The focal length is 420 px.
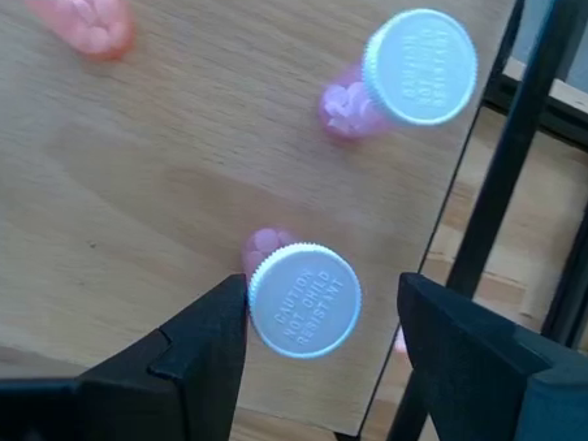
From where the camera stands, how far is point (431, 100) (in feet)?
0.319

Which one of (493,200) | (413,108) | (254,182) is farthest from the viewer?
(254,182)

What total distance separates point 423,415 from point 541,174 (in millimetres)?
278

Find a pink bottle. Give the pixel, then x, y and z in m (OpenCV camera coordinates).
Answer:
[303, 299], at (0.002, 0.018, 0.096)

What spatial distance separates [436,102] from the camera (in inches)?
3.84

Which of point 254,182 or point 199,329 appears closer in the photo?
point 199,329

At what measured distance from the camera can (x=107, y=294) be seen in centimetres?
14.8

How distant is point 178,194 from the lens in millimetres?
150

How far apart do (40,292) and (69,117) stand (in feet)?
0.199

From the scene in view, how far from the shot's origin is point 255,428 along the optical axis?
31.9 cm

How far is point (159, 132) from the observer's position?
0.486ft

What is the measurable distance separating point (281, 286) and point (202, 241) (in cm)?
6.5

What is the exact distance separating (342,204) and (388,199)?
1.8 centimetres

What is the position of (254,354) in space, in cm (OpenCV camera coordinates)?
(-1.5, 5.1, 16.0)

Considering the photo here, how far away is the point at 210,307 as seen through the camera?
0.274 feet

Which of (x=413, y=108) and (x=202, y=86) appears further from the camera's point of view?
(x=202, y=86)

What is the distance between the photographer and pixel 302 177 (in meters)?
0.158

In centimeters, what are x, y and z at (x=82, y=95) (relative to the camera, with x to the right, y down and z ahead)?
(-7.2, -4.3, 14.2)
